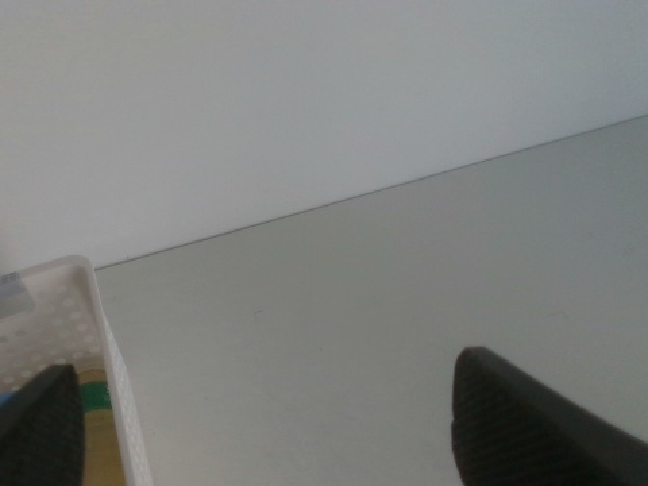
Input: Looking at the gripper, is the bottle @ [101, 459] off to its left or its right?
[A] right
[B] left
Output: B
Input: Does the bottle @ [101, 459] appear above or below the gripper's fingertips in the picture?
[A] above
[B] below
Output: B
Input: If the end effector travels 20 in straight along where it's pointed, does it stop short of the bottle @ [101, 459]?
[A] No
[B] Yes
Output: A
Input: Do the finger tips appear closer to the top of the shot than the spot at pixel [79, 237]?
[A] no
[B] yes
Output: A
